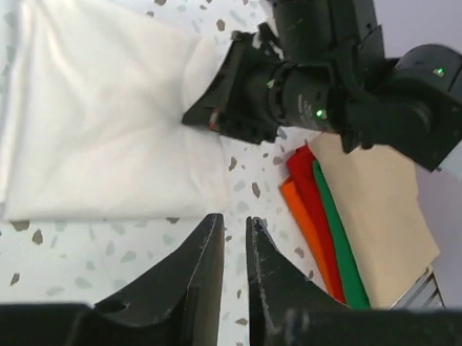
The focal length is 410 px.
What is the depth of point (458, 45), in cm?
64.1
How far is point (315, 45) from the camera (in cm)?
29.0
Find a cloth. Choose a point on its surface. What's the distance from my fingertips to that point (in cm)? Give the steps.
Where the fingertips would meet: at (233, 223), depth: about 14.8 cm
Cloth: at (95, 144), depth: about 37.5 cm
Forward = object depth - fingertip depth = 37.5 - 14.8 = 22.7 cm
Right of the fingertips: about -14.0 cm
Down from the fingertips: about -3.5 cm
Straight-line distance = sqrt(forward^2 + right^2 + down^2) = sqrt(22.7^2 + (-14.0)^2 + (-3.5)^2) = 26.9 cm
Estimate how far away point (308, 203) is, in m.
0.551
